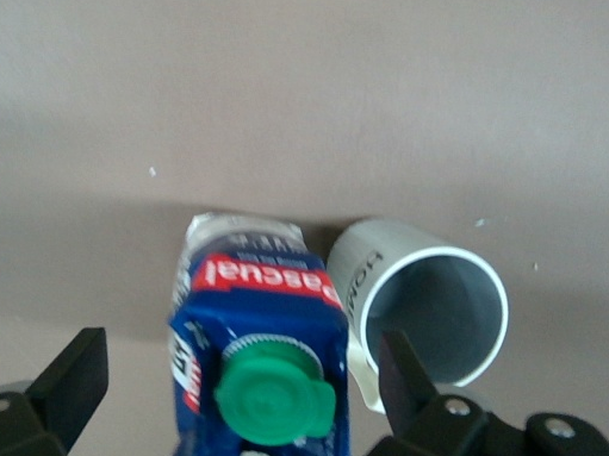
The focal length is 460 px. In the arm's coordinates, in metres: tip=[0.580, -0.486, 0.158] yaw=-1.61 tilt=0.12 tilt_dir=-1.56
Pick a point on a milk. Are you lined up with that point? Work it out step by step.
Milk: at (255, 303)
Going straight down, the gripper lands at: (242, 356)
Offset right in the picture ~ 0.005 m
Offset up in the picture ~ 0.017 m
Picture right, in the arm's axes = (cos(yaw), sin(yaw)) = (cos(-1.61), sin(-1.61)) = (-0.039, -0.999)
Picture up, in the arm's axes = (-sin(yaw), cos(yaw)) = (0.999, -0.039)
Move = offset right * picture right + offset up * picture up = 0.005 * (-0.039, -0.999) + 0.017 * (0.999, -0.039) = (0.017, -0.006) m
Target = tip + move = (0.580, -0.486) + (0.017, -0.006) = (0.597, -0.492) m
Length of the move = sqrt(0.017**2 + (-0.006)**2) = 0.018 m
Lined up (within 0.02 m)? 0.018 < 0.02, so yes
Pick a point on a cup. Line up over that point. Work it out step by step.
Cup: at (436, 303)
Going straight down, the gripper lands at: (242, 356)
Offset right in the picture ~ 0.126 m
Offset up in the picture ~ -0.025 m, after correcting for the viewing angle (in raw pixels, the point is above the landing spot)
Picture right, in the arm's axes = (cos(yaw), sin(yaw)) = (cos(-1.61), sin(-1.61)) = (-0.039, -0.999)
Picture up, in the arm's axes = (-sin(yaw), cos(yaw)) = (0.999, -0.039)
Move = offset right * picture right + offset up * picture up = 0.126 * (-0.039, -0.999) + (-0.025) * (0.999, -0.039) = (-0.030, -0.125) m
Target = tip + move = (0.580, -0.486) + (-0.030, -0.125) = (0.550, -0.611) m
Length of the move = sqrt((-0.030)**2 + (-0.125)**2) = 0.129 m
Lined up to begin with (within 0.02 m)? 0.129 >= 0.02, so no
